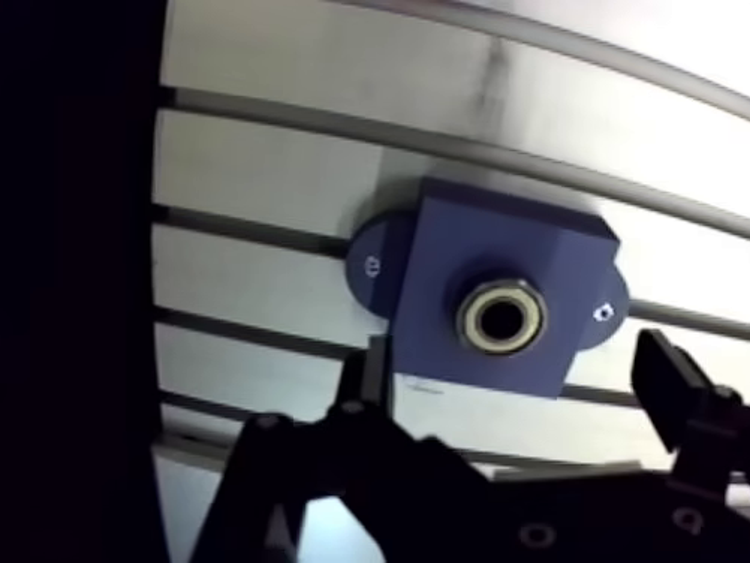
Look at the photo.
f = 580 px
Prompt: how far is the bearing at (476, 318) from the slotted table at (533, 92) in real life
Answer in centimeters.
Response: 9 cm

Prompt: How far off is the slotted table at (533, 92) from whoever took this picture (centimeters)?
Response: 20 cm

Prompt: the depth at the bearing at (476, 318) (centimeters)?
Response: 21 cm

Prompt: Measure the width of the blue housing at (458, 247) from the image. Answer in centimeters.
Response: 8 cm

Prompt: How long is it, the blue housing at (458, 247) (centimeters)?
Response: 12 cm

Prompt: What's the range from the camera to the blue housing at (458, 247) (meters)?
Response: 0.20 m

